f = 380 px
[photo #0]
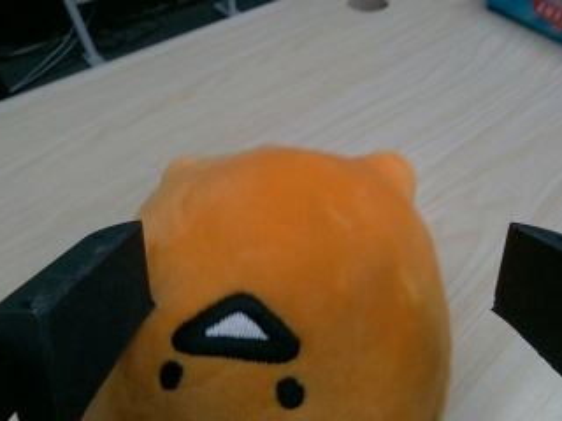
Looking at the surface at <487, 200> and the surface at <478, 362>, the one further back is the surface at <487, 200>.
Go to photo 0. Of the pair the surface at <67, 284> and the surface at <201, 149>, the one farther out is the surface at <201, 149>.
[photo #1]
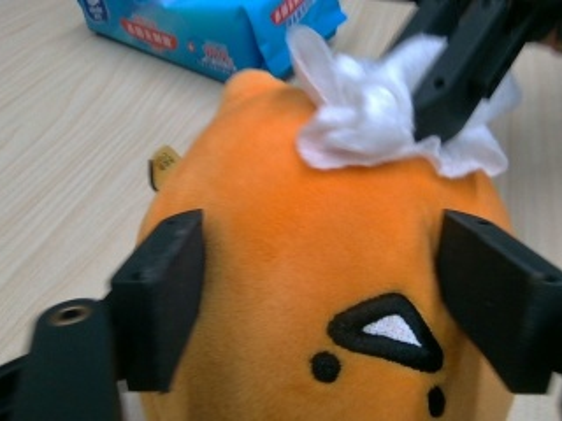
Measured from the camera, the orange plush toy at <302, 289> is 8 centimetres away.
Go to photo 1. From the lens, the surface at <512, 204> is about 22 centimetres away.
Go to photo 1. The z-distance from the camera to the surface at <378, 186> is 10 centimetres.
